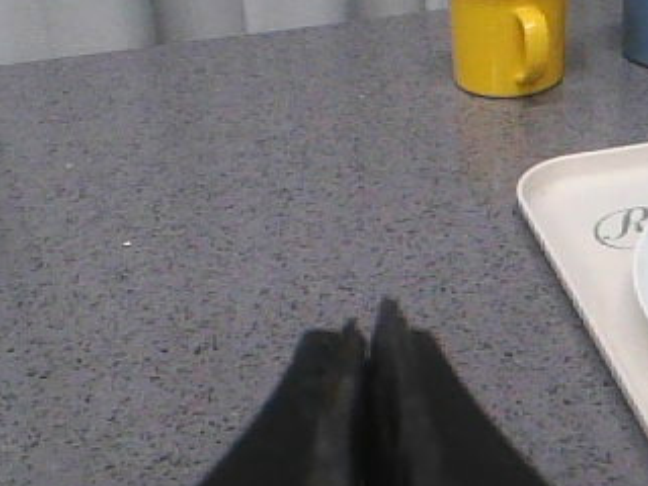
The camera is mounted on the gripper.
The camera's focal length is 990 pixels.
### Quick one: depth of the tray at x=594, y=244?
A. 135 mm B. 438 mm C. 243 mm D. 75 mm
B.

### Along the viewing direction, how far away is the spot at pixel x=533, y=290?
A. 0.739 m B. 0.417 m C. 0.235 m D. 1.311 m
B.

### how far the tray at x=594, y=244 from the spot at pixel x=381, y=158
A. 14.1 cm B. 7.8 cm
A.

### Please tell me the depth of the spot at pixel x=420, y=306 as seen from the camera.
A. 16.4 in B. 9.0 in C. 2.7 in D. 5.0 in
A.

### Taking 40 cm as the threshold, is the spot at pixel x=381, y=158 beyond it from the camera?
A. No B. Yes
B.

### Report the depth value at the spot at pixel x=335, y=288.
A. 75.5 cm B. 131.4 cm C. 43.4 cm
C.

